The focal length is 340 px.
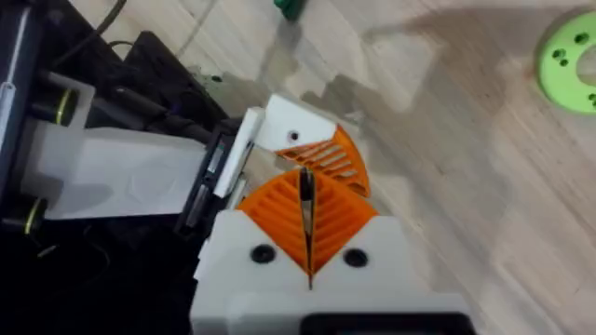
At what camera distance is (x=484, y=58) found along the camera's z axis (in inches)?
13.26

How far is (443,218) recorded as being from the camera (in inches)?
16.03

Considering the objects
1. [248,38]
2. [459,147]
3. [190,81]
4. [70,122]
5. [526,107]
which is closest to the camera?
[70,122]

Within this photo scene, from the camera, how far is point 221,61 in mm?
434

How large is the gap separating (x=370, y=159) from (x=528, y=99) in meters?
0.172

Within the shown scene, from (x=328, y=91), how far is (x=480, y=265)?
11.04 inches

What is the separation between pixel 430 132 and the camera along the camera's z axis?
0.378m

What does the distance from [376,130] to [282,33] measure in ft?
0.518

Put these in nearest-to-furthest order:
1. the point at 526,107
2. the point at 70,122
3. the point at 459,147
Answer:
the point at 70,122, the point at 526,107, the point at 459,147

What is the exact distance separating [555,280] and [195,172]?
41.5 cm

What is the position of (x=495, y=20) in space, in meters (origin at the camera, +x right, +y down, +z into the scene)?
(0.184, -0.135, 0.323)

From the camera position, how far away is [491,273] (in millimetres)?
411

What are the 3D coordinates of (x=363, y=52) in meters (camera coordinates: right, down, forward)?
(0.067, -0.121, 0.373)

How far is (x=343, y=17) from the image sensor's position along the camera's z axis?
0.367 metres

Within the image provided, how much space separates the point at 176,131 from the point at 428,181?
283mm

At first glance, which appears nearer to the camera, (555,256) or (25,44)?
(25,44)

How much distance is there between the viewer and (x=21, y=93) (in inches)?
5.75

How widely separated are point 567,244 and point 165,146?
420 millimetres

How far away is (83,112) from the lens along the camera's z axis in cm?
17.7

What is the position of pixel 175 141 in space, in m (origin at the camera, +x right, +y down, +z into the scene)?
(-0.087, -0.014, 0.235)

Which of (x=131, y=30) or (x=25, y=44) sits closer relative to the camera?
(x=25, y=44)

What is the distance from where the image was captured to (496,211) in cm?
38.4

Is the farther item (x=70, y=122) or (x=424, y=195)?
(x=424, y=195)
